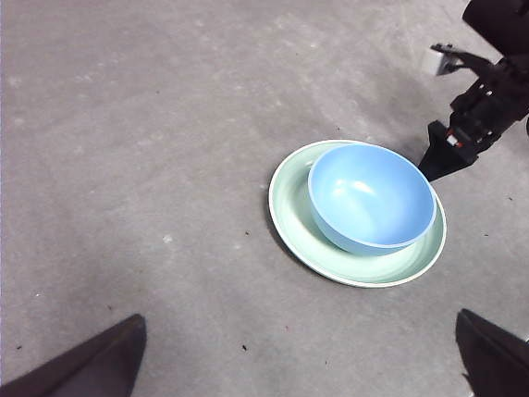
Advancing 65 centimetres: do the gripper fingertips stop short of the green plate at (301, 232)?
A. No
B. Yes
A. No
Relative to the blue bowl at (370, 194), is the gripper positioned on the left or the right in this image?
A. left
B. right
A. left
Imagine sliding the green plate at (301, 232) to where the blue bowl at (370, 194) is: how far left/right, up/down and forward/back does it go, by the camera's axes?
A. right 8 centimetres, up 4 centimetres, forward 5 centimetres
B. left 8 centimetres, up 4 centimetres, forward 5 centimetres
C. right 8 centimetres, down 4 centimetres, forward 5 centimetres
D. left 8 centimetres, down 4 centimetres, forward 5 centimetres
A. right 8 centimetres, up 4 centimetres, forward 5 centimetres
